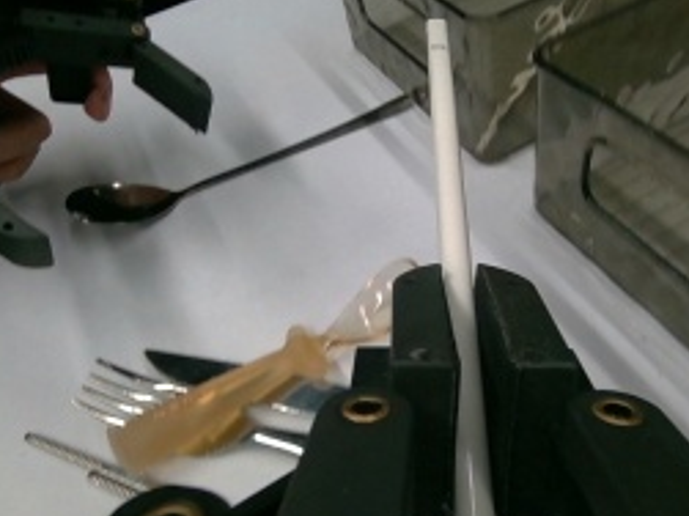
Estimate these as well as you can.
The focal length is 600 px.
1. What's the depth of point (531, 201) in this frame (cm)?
26.4
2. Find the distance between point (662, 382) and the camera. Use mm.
196
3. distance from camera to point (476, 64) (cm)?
24.4
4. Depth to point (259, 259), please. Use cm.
28.0
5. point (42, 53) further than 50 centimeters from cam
Nope.
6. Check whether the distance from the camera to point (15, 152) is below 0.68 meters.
Yep.
